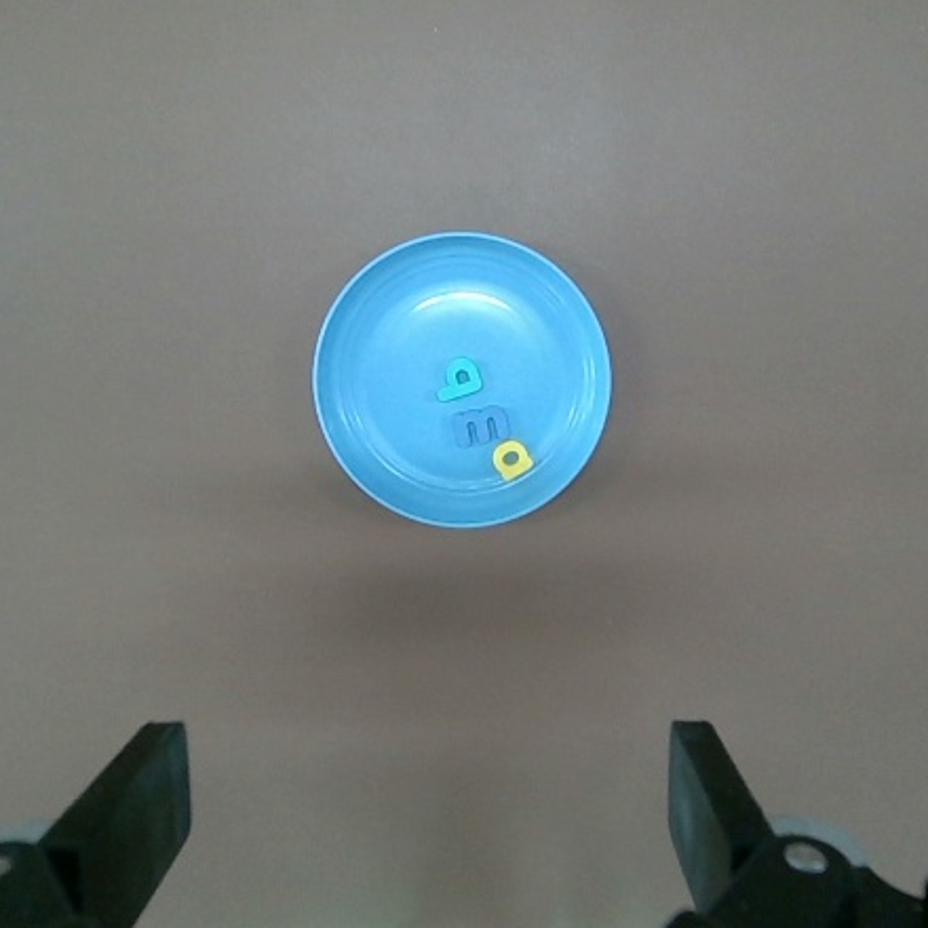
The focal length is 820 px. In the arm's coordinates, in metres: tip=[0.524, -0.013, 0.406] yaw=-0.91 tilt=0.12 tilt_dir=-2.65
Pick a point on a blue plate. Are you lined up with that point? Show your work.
Blue plate: pixel (460, 368)
Where the gripper would land: (479, 402)
Error right in the image ~ -0.012 m
Error up in the image ~ 0.025 m
Image right, in the arm's axes = (cos(yaw), sin(yaw)) = (cos(-0.91), sin(-0.91)) = (0.614, -0.790)
Image up, in the arm's axes = (-sin(yaw), cos(yaw)) = (0.790, 0.614)
Move = error right * image right + error up * image up = -0.012 * (0.614, -0.790) + 0.025 * (0.790, 0.614) = (0.012, 0.025) m
Goal = tip + move = (0.524, -0.013) + (0.012, 0.025) = (0.536, 0.012) m
Length of the move = sqrt(0.012**2 + 0.025**2) = 0.028 m
Lined up (within 0.02 m)? 0.028 >= 0.02, so no
